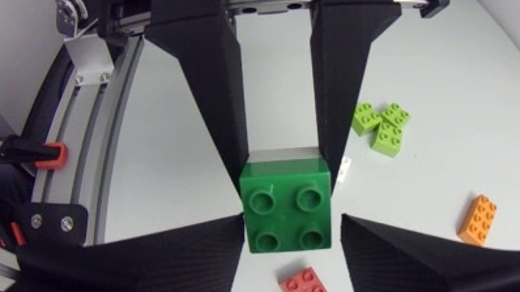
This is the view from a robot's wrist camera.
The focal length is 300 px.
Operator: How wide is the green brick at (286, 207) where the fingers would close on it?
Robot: around 3.8 cm
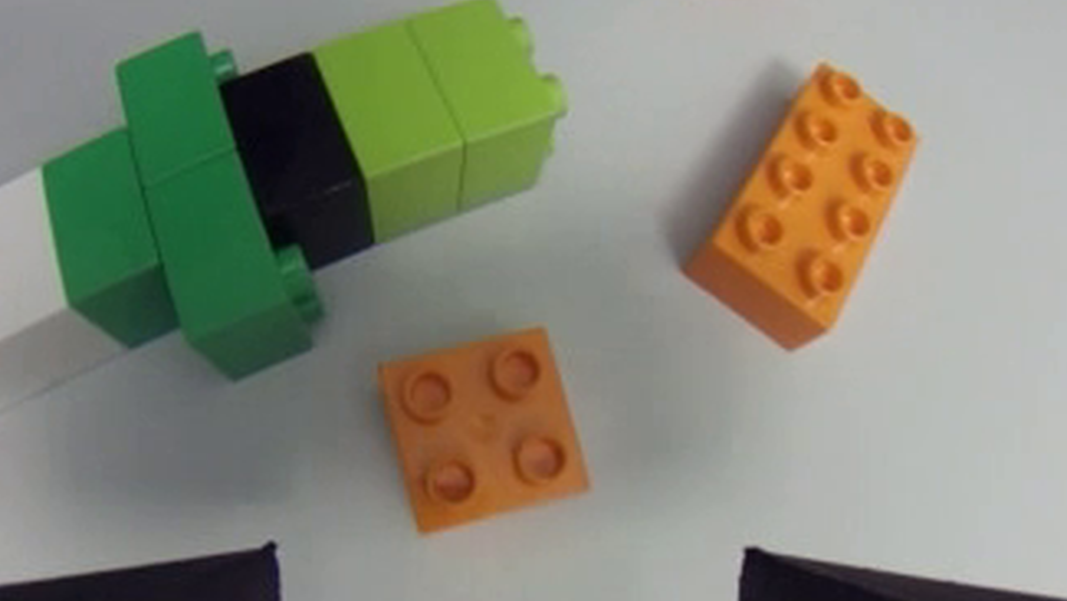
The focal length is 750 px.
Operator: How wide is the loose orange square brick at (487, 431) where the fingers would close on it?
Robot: around 3.2 cm
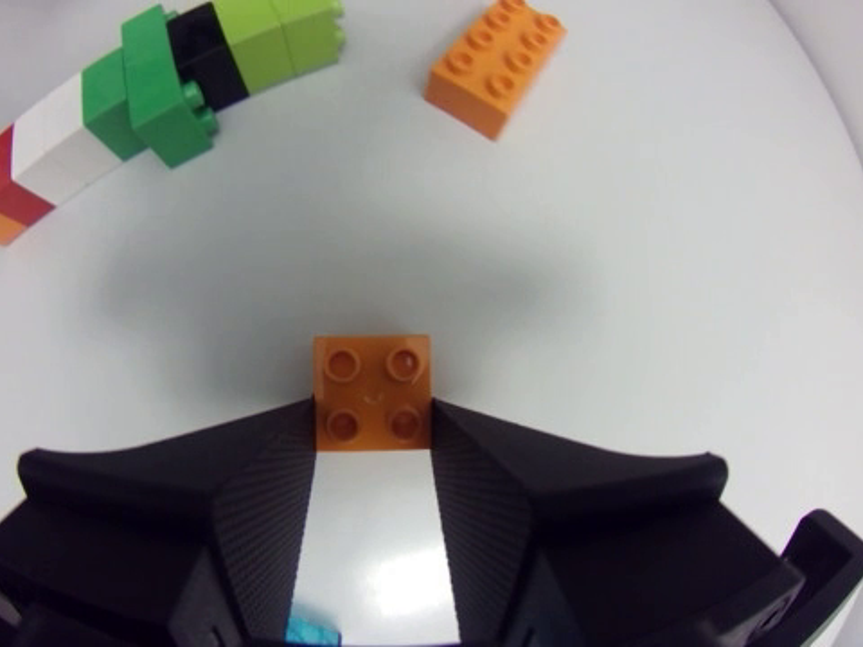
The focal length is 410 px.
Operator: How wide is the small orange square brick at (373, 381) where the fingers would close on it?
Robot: around 3.2 cm
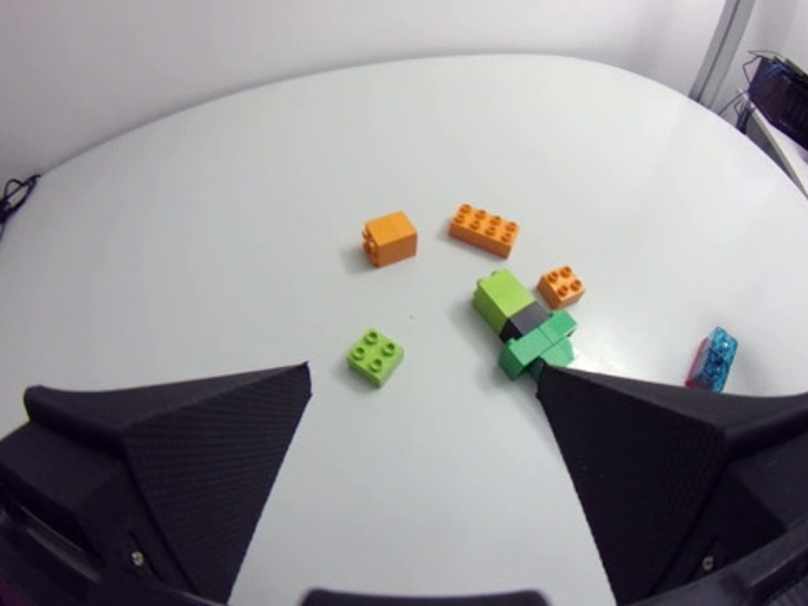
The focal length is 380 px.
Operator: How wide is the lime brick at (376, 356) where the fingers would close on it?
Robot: around 3.3 cm
